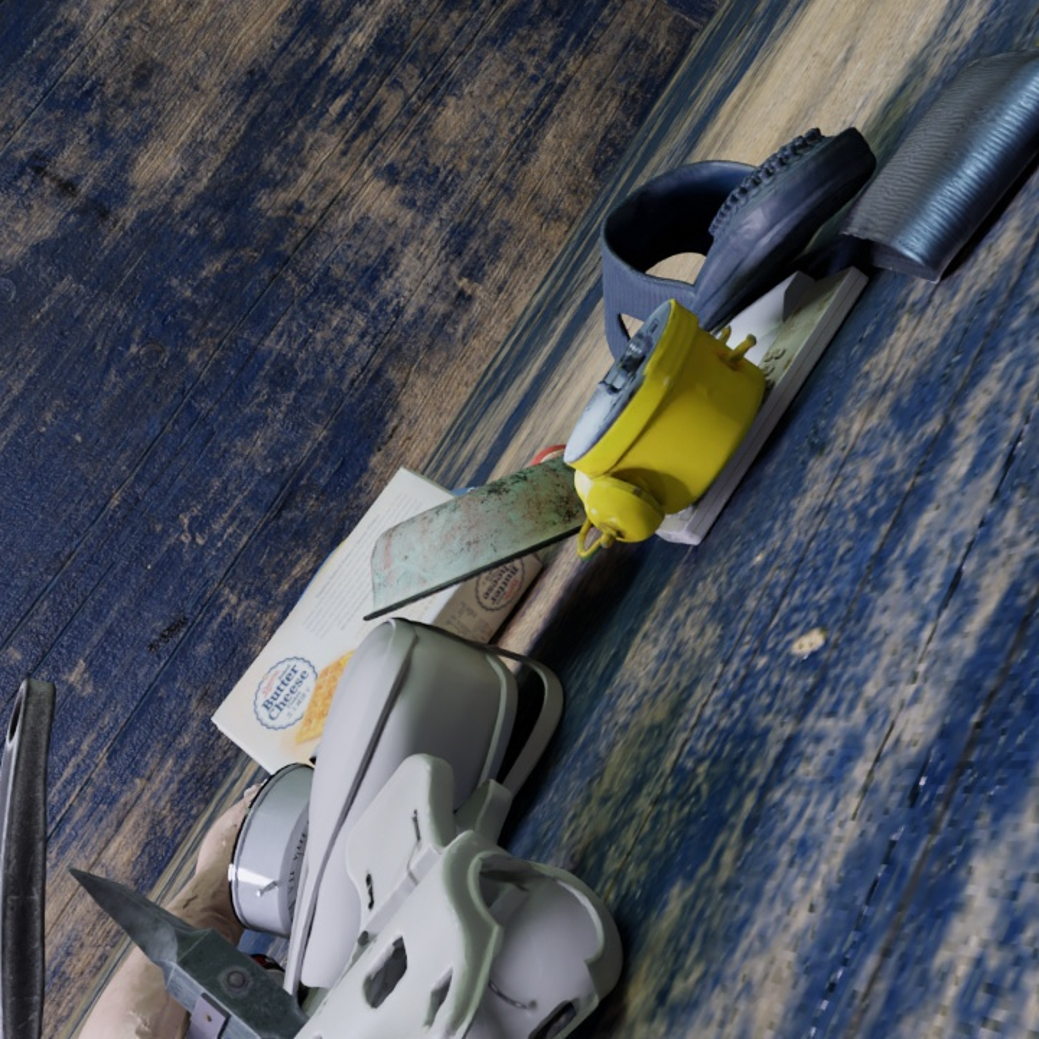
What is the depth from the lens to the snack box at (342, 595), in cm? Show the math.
Edges: (454, 494), (248, 755)
Physical size across the view ≈ 21.1 cm
Size in the image = √((454 − 248)² + (755 − 494)²) = 333 px
Focal length ≈ 1320 px
Depth = focal length × physical size ÷ size in the image = 1320 × 21.1 ÷ 333 = 83.6 cm
